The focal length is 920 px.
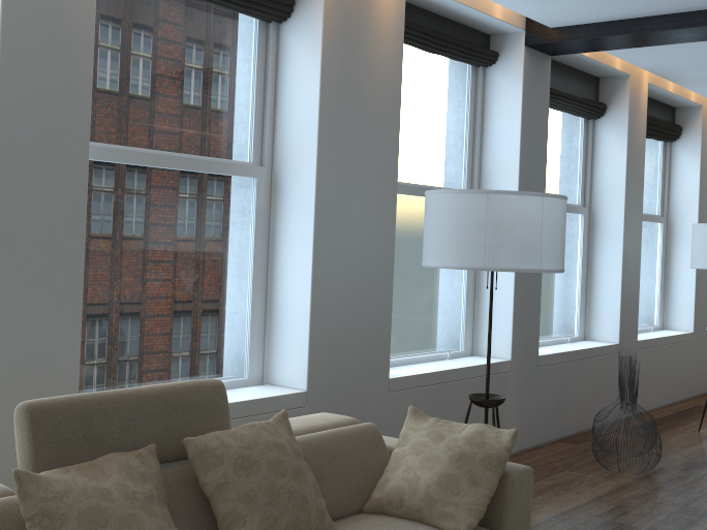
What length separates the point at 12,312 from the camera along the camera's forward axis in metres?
3.55

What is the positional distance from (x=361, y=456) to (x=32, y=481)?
58.3 inches

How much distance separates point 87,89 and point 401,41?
83.9 inches

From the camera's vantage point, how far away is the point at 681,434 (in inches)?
290

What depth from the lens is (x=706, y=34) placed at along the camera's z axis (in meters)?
5.74

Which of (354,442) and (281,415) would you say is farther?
(354,442)

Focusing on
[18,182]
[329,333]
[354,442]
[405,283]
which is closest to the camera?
[18,182]

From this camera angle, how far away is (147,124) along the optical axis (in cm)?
441

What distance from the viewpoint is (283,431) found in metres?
3.41

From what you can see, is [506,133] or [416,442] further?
[506,133]

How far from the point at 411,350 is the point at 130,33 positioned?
2798 millimetres

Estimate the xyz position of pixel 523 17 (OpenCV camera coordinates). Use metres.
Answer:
(1.19, -1.74, 6.32)

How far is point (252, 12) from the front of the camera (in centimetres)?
478

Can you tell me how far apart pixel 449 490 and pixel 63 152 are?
2.00 meters

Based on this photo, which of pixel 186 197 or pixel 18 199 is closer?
pixel 18 199

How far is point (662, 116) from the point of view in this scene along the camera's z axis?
906 centimetres

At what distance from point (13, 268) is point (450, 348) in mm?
3523

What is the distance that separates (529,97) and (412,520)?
3.74 m

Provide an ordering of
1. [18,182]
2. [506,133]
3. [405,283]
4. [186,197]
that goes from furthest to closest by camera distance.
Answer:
[506,133] → [405,283] → [186,197] → [18,182]

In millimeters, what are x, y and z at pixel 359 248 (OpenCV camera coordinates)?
(33, -92, 5081)

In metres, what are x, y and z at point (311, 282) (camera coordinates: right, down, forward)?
(-0.22, 0.09, 4.81)

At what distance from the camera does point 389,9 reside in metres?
5.17

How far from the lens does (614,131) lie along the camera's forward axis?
7844mm
